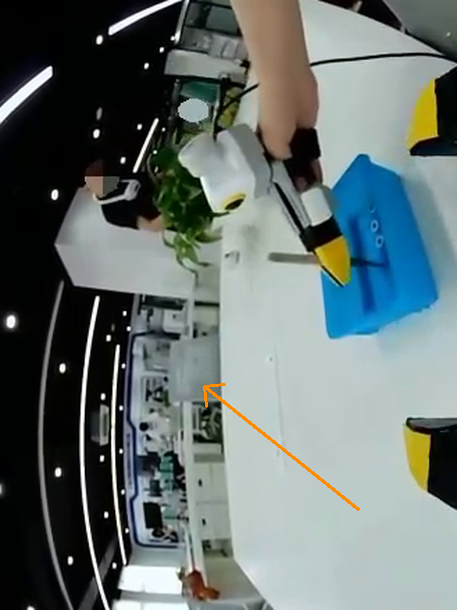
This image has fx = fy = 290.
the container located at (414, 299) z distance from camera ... 196 millimeters
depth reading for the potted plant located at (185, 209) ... 708 millimeters
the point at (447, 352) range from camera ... 190 millimeters
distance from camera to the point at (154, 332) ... 5014 millimeters
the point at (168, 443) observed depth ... 4615 millimeters
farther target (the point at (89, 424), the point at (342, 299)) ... the point at (89, 424)
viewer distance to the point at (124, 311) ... 5099 millimeters
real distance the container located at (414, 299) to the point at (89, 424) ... 5499 millimeters
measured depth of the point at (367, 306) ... 299 millimeters
